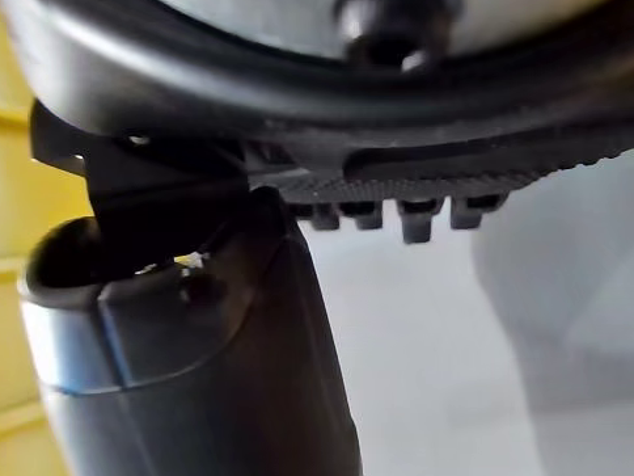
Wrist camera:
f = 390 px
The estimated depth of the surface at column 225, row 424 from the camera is 6.1cm.
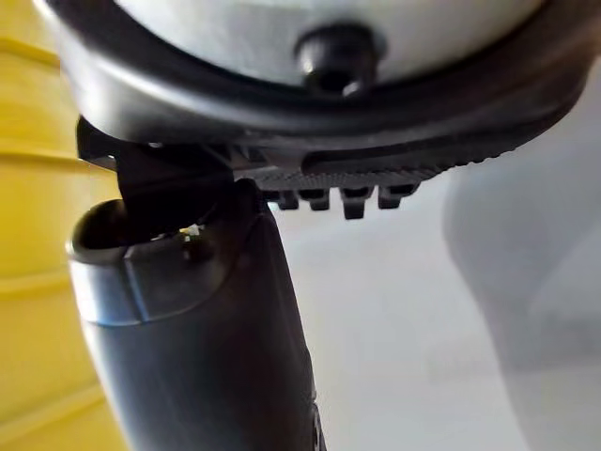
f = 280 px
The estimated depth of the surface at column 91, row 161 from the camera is 6.2cm.
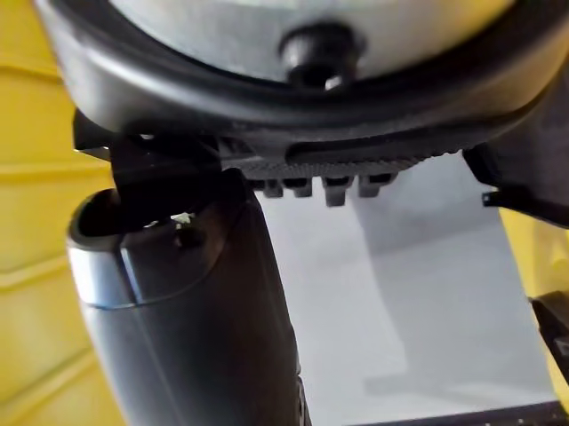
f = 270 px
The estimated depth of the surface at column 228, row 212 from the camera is 6.3cm.
